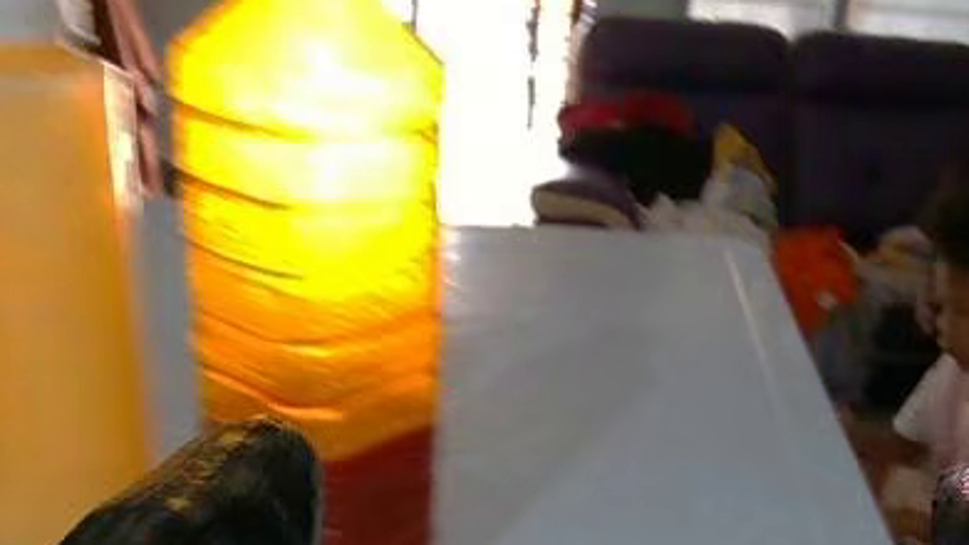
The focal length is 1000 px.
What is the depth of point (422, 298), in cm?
26.1
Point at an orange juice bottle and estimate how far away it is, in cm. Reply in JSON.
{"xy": [306, 97], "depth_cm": 22.5}
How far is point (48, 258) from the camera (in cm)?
23.4
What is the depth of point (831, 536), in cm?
36.8
